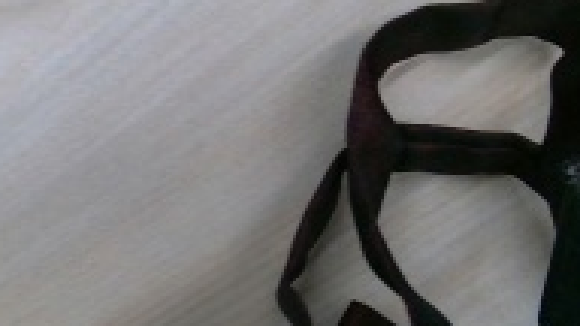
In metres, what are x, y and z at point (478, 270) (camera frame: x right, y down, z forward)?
(0.039, 0.023, 0.148)

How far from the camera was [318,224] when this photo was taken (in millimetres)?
143

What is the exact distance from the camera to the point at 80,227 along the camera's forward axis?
0.143 meters

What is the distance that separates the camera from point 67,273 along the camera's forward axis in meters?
0.141

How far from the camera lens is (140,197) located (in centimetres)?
14.5

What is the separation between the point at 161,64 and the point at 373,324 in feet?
0.242

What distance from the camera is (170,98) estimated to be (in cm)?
14.9

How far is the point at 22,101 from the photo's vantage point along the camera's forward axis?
14.7 centimetres

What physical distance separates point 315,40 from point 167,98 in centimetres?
3.6

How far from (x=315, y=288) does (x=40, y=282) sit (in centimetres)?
6.1

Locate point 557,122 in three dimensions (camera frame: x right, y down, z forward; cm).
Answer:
(5.5, -0.8, 15.0)

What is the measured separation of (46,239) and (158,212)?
26 millimetres

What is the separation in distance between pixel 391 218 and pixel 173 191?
1.89 inches

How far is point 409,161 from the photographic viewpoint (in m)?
0.148

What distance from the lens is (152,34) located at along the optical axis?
15.1cm

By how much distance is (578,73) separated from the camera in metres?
0.152

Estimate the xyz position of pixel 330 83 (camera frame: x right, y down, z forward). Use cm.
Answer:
(0.8, -1.8, 15.2)

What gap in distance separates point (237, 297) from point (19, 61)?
7.5 centimetres
